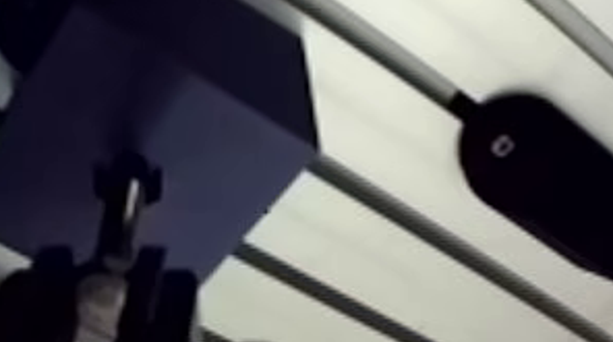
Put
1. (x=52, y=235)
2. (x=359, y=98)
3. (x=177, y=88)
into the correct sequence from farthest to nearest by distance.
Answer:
(x=359, y=98) > (x=52, y=235) > (x=177, y=88)

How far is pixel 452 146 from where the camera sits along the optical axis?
0.969 ft

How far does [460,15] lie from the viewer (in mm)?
266

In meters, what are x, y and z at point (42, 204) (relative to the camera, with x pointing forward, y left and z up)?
(0.211, 0.073, -0.009)

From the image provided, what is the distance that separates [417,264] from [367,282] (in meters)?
0.022

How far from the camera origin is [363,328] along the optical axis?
1.133 ft

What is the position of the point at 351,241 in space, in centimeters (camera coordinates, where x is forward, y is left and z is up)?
(31.8, -1.8, -2.8)

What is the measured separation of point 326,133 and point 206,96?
9.6 centimetres

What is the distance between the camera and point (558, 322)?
354 millimetres

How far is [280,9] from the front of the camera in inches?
10.27

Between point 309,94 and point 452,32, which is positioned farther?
point 452,32

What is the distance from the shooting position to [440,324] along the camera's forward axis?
1.136 ft

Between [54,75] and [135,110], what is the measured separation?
0.074 ft

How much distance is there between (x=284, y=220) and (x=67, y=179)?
118 millimetres

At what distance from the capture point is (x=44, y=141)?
0.201m

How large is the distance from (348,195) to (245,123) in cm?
11.0

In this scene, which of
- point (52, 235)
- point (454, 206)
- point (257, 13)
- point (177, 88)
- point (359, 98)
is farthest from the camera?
point (454, 206)

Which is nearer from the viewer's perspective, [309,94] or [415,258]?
[309,94]

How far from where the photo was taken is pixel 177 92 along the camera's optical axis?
197 millimetres

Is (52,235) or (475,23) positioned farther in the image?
(475,23)

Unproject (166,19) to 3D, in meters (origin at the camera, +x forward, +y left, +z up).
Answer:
(0.209, 0.037, 0.041)

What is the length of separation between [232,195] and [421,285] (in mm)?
143

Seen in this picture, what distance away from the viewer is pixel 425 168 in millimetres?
300
